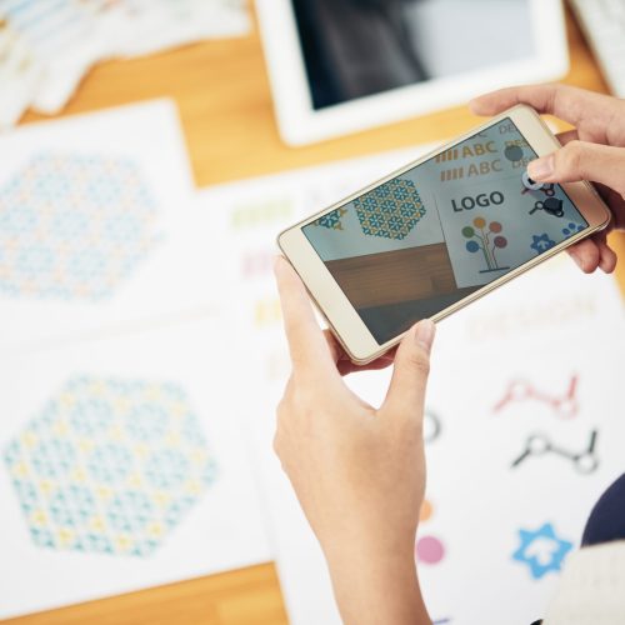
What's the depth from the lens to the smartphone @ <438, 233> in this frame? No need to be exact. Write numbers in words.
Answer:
fifty-six centimetres
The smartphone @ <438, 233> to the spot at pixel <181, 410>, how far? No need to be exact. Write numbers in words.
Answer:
eighteen centimetres
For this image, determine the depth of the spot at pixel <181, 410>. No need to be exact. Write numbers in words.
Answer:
sixty-five centimetres
